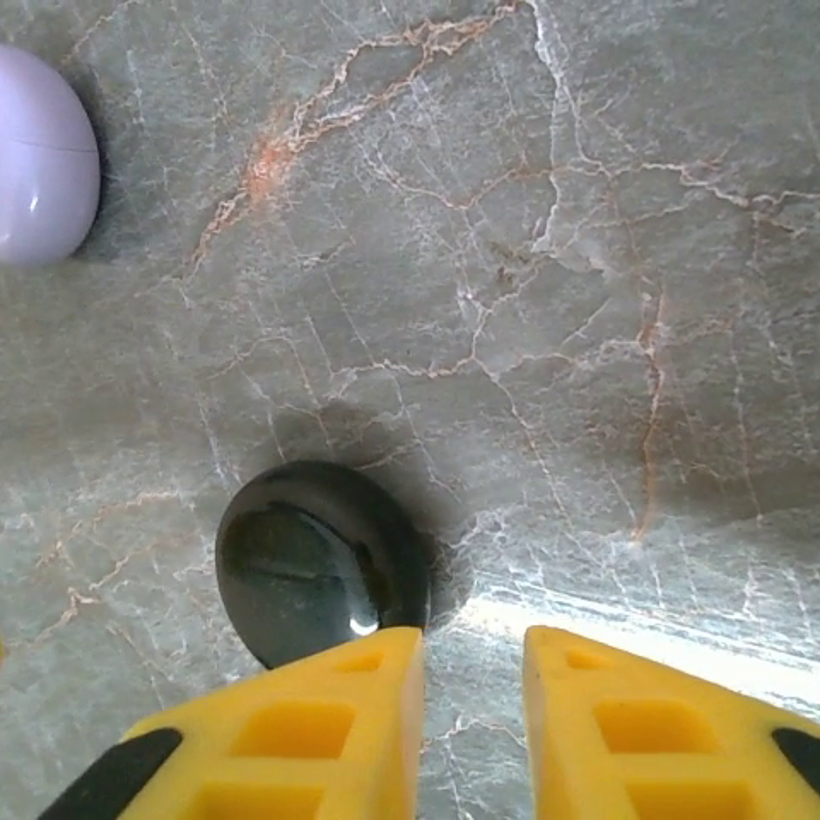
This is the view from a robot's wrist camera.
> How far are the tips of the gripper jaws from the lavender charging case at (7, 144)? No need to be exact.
144 mm
